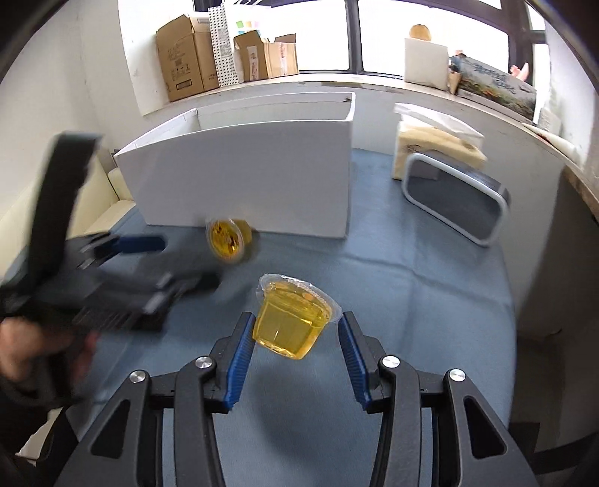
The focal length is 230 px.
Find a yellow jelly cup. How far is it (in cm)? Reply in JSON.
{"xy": [296, 322], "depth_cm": 10.4}
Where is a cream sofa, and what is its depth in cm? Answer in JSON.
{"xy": [112, 191], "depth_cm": 96.3}
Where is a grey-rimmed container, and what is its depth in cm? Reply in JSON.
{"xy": [457, 202], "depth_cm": 20.7}
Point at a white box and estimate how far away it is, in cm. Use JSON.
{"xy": [243, 180], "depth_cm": 20.1}
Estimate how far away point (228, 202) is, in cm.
22.7
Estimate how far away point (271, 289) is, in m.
0.108
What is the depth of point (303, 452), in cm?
10.7
